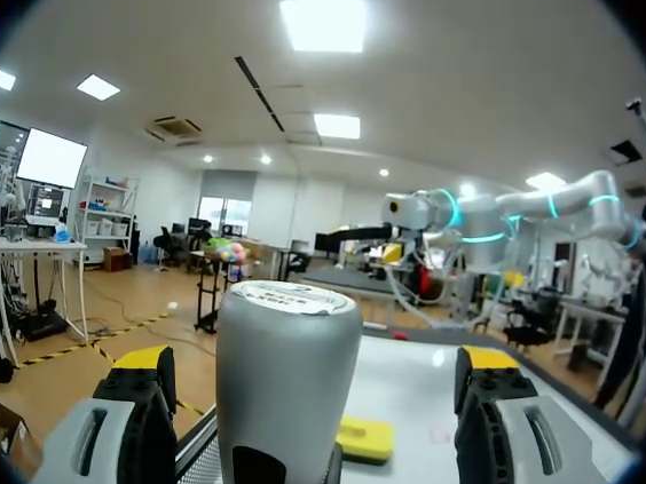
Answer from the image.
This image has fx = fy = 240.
<question>Let me check the distance from the spot at pixel (443, 410) to the spot at pixel (371, 77). (in metres) Number only.</question>
<answer>2.5</answer>
<question>depth of the spot at pixel (269, 117)
(in metres) Number only.</question>
<answer>3.0</answer>
<question>How far is the spot at pixel (213, 359) from me, looking through this camera, in metres? Number only.</question>
<answer>1.5</answer>
<question>From where the camera is, is the spot at pixel (443, 410) the more distant one compared to the spot at pixel (469, 129)? Answer yes or no.</question>
<answer>no</answer>
